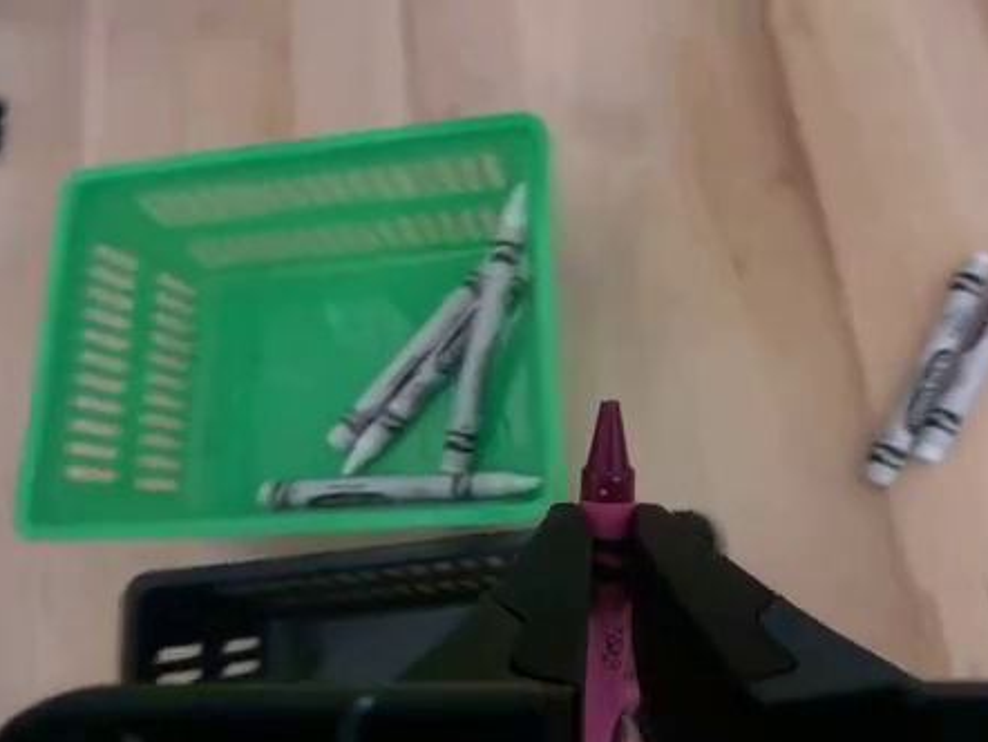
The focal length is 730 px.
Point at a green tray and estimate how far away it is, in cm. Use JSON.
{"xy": [260, 264], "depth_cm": 26.1}
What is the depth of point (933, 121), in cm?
24.3
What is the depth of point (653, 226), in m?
0.249
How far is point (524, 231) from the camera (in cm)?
22.2
